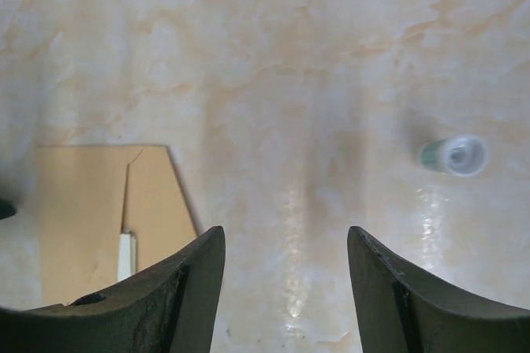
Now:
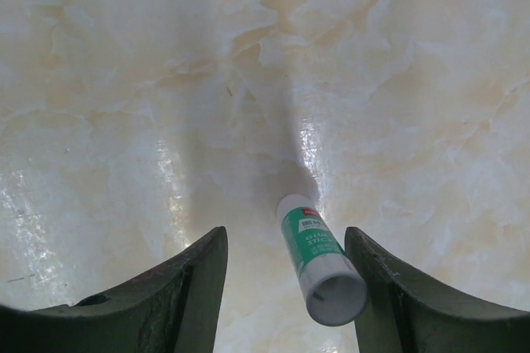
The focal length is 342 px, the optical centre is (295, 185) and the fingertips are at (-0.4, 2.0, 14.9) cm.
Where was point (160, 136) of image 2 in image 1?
[345, 88]
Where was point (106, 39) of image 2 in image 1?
[327, 25]
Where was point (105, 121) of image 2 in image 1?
[313, 75]
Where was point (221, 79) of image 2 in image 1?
[392, 54]
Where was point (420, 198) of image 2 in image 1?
out of view
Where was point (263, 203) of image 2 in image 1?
[407, 147]
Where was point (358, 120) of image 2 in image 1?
[493, 92]
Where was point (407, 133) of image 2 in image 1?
out of view
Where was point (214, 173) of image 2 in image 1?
[374, 118]
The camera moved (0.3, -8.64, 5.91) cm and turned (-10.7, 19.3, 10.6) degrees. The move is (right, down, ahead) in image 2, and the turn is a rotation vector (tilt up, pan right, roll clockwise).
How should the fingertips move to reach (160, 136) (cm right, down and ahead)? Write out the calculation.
In image 1: (345, 88)
Lens distortion: small
With the camera's turn undone = (345, 88) rotated by (10.7, -19.3, -10.6) degrees = (201, 14)
Disparity in y = 14 − 136 = -122 px
Pixels from centre = 14 − 185 = -171 px
Depth = (focal length × move down − pixels from centre × move ahead) / disparity = (342 × (-8.64) − (-171) × 5.91) / (-122) = (-2954.88 − (-1010.61)) / (-122) = -1944.27 / (-122) = 15.9 cm
Right of the camera = (x − centre x) × depth / focal length = (160 − 295) × 15.9 / 342 = -6.3 cm
Down from the camera = (y − centre y) × depth / focal length = (136 − 185) × 15.9 / 342 = -2.3 cm
Offset = (right, down, depth) − fingertips = (-6.3, -2.3, 15.9) − (-0.4, 2.0, 14.9) = (-5.9, -4.3, 1.0) cm
If I closed now, would that point be between the fingertips? no
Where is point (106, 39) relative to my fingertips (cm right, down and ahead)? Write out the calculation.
In image 1: (327, 25)
Lens distortion: small
With the camera's turn undone = (327, 25) rotated by (10.7, -19.3, -10.6) degrees = (165, -63)
Disparity in y = -63 − 39 = -102 px
Pixels from centre = -63 − 185 = -248 px
Depth = (focal length × move down − pixels from centre × move ahead) / disparity = (342 × (-8.64) − (-248) × 5.91) / (-102) = (-2954.88 − (-1465.68)) / (-102) = -1489.2 / (-102) = 14.6 cm
Right of the camera = (x − centre x) × depth / focal length = (106 − 295) × 14.6 / 342 = -8.1 cm
Down from the camera = (y − centre y) × depth / focal length = (39 − 185) × 14.6 / 342 = -6.2 cm
Offset = (right, down, depth) − fingertips = (-8.1, -6.2, 14.6) − (-0.4, 2.0, 14.9) = (-7.7, -8.2, -0.3) cm
If I closed now, would that point be between the fingertips? no
